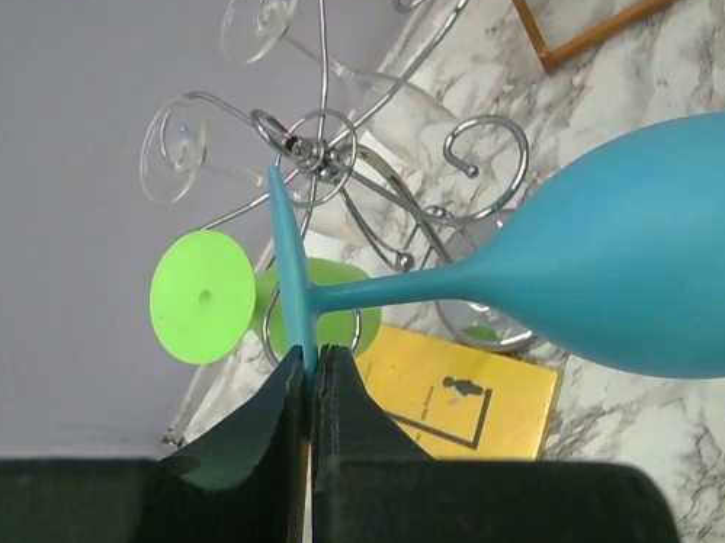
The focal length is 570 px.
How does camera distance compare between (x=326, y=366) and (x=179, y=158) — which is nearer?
(x=326, y=366)

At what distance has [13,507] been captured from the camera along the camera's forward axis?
3.1cm

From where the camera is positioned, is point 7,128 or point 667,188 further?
point 7,128

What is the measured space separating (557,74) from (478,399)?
34.7cm

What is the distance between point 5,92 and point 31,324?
9.57 inches

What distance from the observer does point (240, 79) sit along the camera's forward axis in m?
0.625

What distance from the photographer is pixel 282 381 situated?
0.115 m

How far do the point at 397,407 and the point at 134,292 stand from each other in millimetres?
334

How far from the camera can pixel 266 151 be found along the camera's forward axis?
27.39 inches

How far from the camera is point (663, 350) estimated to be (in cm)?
15.0

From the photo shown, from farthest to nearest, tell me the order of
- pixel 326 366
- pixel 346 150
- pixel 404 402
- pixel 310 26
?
pixel 310 26
pixel 404 402
pixel 346 150
pixel 326 366

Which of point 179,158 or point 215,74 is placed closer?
point 179,158

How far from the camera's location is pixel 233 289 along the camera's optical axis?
30.9 cm

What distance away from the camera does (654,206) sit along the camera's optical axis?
142 millimetres

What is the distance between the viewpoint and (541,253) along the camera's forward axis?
14.9cm

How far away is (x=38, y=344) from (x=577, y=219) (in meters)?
0.623

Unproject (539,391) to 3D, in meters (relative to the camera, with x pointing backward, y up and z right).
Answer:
(-0.526, -0.111, 0.163)

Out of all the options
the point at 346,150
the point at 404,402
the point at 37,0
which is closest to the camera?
the point at 346,150

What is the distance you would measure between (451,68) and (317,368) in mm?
620

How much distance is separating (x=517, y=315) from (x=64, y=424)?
68.9 centimetres

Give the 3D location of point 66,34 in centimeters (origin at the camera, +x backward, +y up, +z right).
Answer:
(-48.6, 20.5, -25.6)

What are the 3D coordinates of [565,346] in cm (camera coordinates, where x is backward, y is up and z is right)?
(-16.2, -2.1, 5.7)

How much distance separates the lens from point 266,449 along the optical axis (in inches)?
3.17
